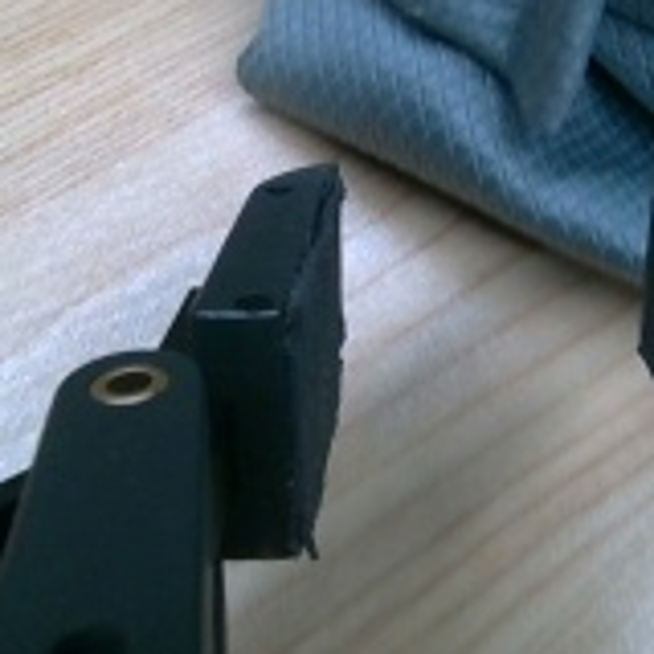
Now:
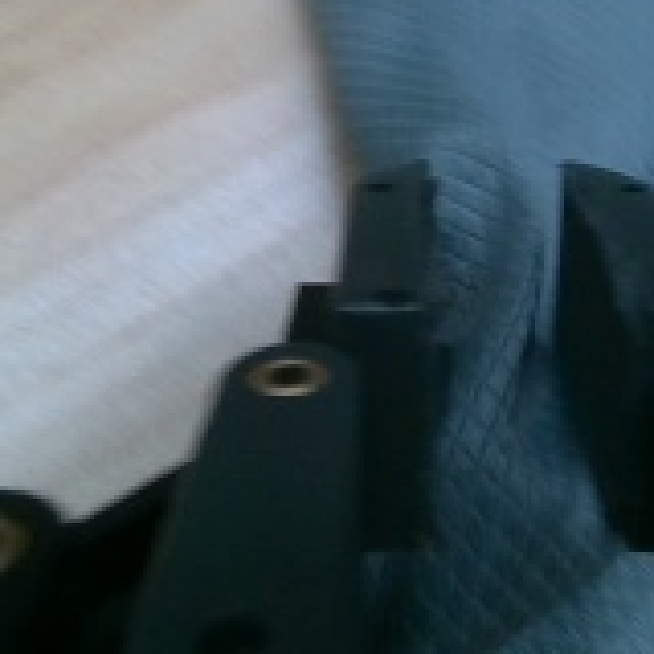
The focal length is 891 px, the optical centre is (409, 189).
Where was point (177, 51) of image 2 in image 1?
[184, 172]
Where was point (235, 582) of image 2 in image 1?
on the gripper
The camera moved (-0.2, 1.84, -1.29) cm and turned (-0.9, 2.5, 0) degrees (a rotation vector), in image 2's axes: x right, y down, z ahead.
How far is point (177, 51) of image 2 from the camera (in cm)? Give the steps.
In image 1: (184, 172)
Lens distortion: small
With the camera's turn undone = (184, 172) rotated by (0.9, -2.5, 0) degrees = (142, 158)
Parallax in y = 158 − 51 = 107 px
Pixels from centre = 158 − 189 = -31 px
Depth = (focal length × move down − pixels from centre × move ahead) / parallax = (891 × 1.84 − (-31) × (-1.29)) / 107 = (1639.44 − 39.99) / 107 = 1599.45 / 107 = 14.9 cm
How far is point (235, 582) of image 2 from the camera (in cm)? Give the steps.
In image 1: it moves with the camera, so can't triangulate
Depth ≈ 5.1 cm
